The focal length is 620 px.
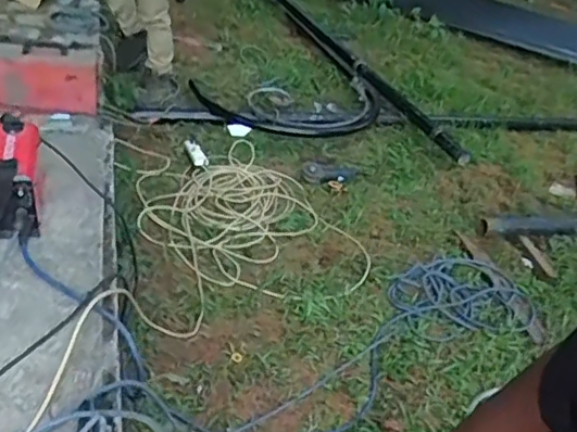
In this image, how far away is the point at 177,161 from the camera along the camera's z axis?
2.820 m

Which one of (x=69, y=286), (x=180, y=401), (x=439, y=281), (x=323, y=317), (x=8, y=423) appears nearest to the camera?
(x=8, y=423)

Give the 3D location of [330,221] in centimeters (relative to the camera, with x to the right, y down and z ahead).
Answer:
(18.4, 2.6, 266.9)

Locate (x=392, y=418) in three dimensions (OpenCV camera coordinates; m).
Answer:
(0.307, 0.596, 1.808)

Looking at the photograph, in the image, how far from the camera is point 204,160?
112.29 inches

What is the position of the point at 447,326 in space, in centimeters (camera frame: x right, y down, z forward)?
(58.1, 40.4, 224.7)

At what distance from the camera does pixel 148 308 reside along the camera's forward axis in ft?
6.651

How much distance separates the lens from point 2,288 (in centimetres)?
138.3

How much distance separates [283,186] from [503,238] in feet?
3.360

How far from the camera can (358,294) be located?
89.93 inches

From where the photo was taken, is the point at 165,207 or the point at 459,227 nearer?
the point at 165,207

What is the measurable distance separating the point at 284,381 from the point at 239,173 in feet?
4.112

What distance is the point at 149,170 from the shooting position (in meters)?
2.679

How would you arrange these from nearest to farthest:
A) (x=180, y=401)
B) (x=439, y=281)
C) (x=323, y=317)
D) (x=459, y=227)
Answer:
(x=180, y=401) → (x=323, y=317) → (x=439, y=281) → (x=459, y=227)

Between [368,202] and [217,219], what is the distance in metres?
0.759

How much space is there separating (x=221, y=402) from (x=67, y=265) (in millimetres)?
604

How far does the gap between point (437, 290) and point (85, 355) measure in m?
1.518

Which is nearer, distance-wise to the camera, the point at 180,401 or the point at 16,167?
the point at 16,167

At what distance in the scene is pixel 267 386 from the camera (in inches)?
72.92

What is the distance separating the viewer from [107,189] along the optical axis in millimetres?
1740

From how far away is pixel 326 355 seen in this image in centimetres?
199.3

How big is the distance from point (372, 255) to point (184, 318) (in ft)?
2.803
